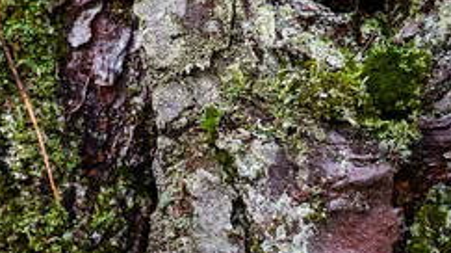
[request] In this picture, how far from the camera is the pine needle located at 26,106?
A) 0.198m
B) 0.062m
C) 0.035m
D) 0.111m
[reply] A
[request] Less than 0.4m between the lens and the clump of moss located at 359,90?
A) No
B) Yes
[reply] B
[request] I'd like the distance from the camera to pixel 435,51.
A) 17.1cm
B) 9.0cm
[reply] A
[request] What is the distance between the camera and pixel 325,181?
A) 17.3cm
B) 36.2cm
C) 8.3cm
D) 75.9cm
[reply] A
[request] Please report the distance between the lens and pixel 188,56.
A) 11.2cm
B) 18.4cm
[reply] B
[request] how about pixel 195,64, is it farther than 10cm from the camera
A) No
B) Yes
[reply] B
